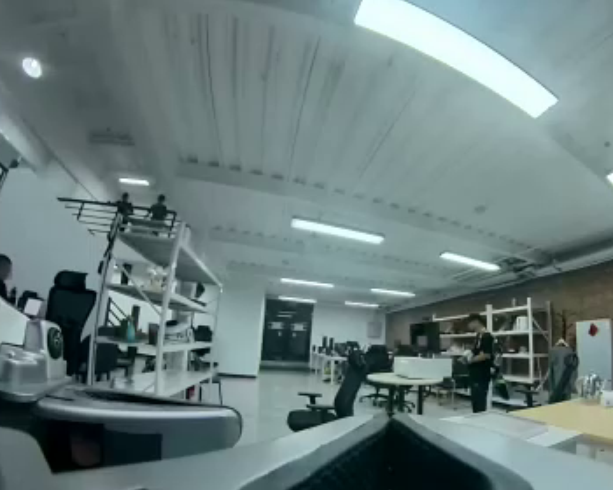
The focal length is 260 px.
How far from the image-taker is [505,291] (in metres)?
4.28

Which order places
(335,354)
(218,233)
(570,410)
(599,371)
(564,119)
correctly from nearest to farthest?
1. (570,410)
2. (564,119)
3. (599,371)
4. (218,233)
5. (335,354)

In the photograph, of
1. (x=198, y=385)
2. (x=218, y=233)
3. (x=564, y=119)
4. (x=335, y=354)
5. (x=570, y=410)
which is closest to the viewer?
(x=570, y=410)

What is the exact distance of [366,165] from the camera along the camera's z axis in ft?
8.43

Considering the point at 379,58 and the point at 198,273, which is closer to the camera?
the point at 379,58

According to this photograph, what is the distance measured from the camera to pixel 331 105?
77.72 inches

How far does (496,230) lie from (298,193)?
2.80 metres

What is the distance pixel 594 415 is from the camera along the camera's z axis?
0.67 meters

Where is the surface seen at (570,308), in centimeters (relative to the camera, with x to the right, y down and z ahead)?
(413.1, 91.3, 277.3)

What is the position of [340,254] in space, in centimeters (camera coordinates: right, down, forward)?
(62.2, 17.2, 496.4)

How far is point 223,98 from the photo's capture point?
82.04 inches

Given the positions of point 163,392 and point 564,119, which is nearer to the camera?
point 564,119

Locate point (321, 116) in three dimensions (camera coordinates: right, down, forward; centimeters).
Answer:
(7.8, -102.4, 209.5)

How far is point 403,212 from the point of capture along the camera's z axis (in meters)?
3.19

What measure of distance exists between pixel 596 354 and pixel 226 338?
7.68 m

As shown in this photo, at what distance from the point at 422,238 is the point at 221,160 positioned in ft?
9.88

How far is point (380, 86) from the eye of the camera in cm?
170.1

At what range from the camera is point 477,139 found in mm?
1860

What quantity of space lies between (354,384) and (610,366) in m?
3.25

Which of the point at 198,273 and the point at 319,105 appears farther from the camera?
the point at 198,273

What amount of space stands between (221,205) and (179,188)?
0.62 metres

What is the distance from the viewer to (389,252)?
473.0 centimetres

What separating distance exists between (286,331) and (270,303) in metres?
0.83
